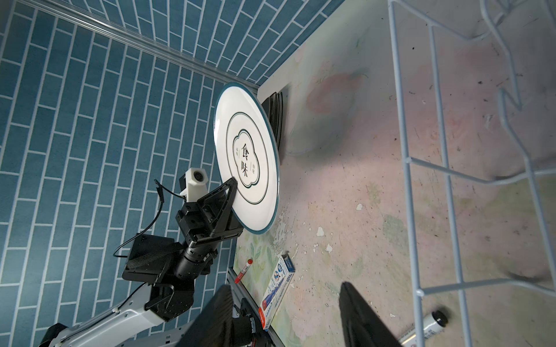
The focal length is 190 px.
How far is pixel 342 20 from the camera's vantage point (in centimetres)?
41.3

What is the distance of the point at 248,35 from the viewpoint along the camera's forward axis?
1.932 feet

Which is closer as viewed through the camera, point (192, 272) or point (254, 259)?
point (192, 272)

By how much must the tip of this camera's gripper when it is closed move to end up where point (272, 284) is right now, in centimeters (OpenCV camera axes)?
(-2.5, 18.5, 38.5)

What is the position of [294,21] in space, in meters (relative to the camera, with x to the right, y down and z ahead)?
(0.032, -0.398, 0.518)

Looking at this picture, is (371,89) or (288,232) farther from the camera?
(288,232)

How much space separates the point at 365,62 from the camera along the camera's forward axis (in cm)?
34.3

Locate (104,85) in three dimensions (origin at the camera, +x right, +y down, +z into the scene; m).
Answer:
(-0.575, -0.291, 0.630)

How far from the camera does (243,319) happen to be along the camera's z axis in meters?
0.54

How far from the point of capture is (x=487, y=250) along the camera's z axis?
0.601 feet

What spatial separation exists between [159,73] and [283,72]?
0.45 m

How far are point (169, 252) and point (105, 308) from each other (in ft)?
1.89

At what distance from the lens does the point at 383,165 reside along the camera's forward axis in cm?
28.7

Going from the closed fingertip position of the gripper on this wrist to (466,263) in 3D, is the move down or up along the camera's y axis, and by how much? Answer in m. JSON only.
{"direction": "down", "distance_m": 0.025}

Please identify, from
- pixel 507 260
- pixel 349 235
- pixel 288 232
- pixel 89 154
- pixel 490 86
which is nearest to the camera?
pixel 507 260

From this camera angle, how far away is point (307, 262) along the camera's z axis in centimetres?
40.3

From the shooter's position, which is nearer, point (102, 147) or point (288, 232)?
point (288, 232)

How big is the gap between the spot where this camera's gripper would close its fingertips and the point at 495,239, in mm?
214

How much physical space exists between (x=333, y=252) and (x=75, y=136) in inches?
31.62

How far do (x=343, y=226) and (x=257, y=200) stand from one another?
6.52 inches

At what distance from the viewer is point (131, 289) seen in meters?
0.67

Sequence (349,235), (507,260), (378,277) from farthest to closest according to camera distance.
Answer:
1. (349,235)
2. (378,277)
3. (507,260)

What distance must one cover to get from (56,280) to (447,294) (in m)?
0.93

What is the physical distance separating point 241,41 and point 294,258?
2.039 feet

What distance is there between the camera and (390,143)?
0.28 m

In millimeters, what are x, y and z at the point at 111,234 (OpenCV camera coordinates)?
(-560, 159, 638)

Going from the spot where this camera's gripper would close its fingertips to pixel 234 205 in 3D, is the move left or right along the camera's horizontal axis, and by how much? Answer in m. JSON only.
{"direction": "left", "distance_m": 0.074}
